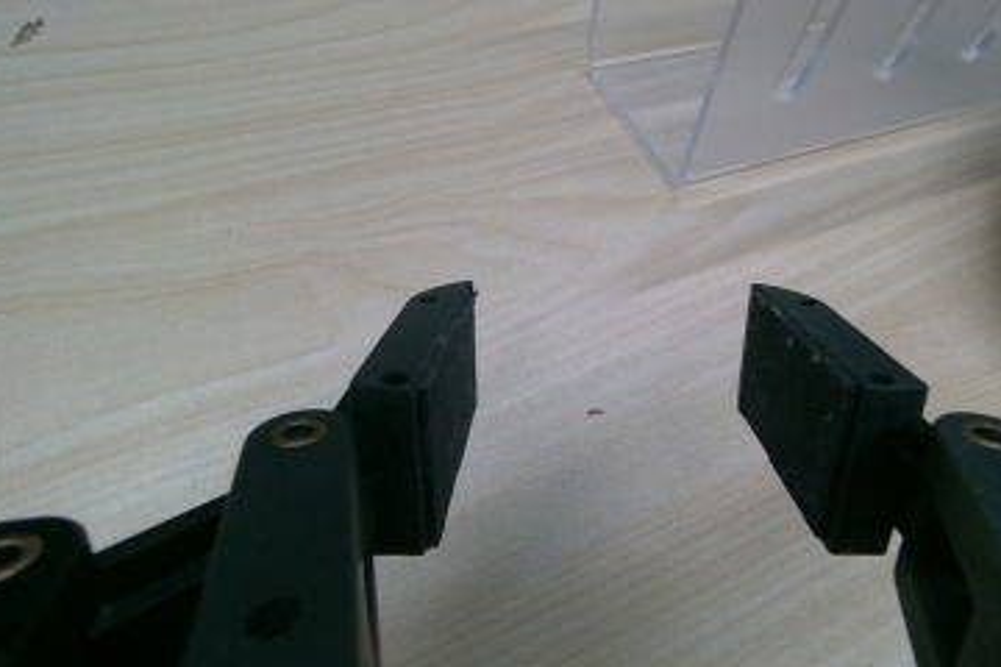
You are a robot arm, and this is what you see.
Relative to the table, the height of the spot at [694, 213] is 0 centimetres.
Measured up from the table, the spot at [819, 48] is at 4 centimetres.
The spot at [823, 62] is 4 centimetres above the table.
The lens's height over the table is 13 centimetres.
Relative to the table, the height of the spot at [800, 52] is 4 centimetres.
